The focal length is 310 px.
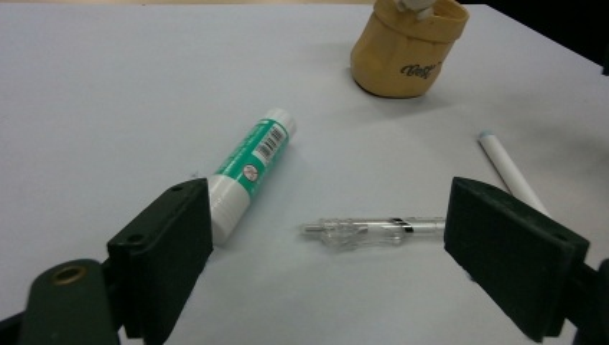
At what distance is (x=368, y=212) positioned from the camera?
0.645ft

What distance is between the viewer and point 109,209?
0.534 ft

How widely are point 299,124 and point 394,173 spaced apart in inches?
3.17

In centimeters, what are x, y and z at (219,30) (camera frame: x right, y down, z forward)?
(-8.9, -14.7, 32.2)

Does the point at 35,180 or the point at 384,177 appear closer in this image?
the point at 35,180

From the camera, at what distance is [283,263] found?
0.530ft

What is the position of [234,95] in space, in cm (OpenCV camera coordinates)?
(-5.6, -6.2, 25.2)

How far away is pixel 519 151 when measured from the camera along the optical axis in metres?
0.277

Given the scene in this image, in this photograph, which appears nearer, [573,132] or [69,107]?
[69,107]

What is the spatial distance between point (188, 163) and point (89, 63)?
13.3 cm

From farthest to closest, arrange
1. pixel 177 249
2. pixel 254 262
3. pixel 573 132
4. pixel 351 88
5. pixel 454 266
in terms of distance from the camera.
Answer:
pixel 573 132
pixel 351 88
pixel 454 266
pixel 254 262
pixel 177 249

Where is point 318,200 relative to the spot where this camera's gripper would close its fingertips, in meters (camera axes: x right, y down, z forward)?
(-0.001, 0.010, 0.081)

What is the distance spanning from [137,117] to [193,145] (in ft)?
0.155

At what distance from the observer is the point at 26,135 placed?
0.604ft

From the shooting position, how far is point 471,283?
175 millimetres

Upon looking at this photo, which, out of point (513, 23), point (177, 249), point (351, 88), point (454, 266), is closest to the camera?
point (177, 249)

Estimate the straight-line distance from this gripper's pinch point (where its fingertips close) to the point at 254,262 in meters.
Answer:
0.069

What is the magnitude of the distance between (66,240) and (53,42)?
0.196 meters

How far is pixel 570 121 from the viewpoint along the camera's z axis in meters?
0.337

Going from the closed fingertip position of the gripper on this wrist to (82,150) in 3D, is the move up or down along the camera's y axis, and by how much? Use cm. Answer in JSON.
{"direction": "up", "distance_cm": 2.1}

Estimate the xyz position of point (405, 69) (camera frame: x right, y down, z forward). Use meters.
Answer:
(0.087, -0.089, 0.267)

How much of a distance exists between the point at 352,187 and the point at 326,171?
21mm

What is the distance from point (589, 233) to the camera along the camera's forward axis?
8.75 inches

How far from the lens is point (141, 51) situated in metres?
0.269

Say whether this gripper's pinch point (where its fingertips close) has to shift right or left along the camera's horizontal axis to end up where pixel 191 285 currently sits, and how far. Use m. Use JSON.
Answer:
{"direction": "left", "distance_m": 0.040}

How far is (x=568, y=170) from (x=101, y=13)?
0.455m
